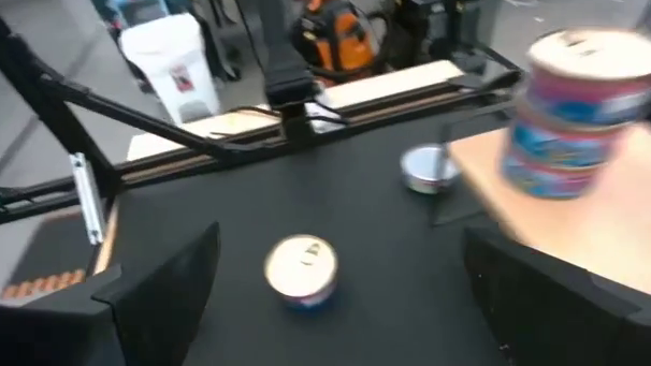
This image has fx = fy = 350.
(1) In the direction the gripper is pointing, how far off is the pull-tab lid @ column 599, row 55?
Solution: 16.4 cm along the approach axis.
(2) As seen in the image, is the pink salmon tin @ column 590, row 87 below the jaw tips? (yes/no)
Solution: No.
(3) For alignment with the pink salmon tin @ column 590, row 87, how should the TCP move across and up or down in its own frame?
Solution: In the end effector's frame, pointing the fingers straight at the pink salmon tin @ column 590, row 87 calls for a shift of 18.3 cm to the right and 3.0 cm up.
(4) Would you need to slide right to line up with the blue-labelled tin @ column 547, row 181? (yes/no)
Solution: Yes.
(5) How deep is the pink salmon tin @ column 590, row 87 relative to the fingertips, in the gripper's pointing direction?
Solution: About 15.0 cm along the axis.
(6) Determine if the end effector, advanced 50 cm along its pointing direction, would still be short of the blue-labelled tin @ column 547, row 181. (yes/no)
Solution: No.
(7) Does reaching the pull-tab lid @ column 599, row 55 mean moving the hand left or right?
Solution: Going by the photo, right.
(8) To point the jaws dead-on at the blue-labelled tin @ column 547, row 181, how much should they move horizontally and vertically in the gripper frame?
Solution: It's 19.6 cm to the right and 5.4 cm down.
